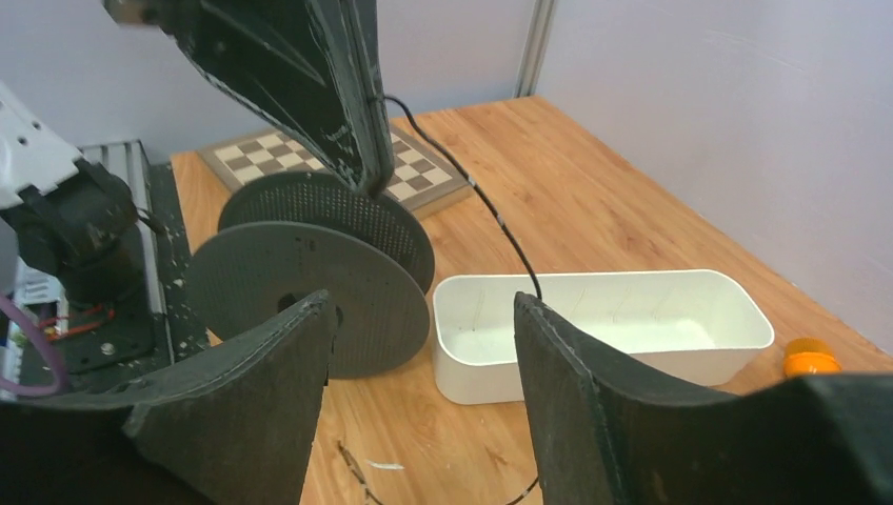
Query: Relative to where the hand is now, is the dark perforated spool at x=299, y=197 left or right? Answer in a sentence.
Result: Horizontally, the dark perforated spool at x=299, y=197 is offset from the gripper to the left.
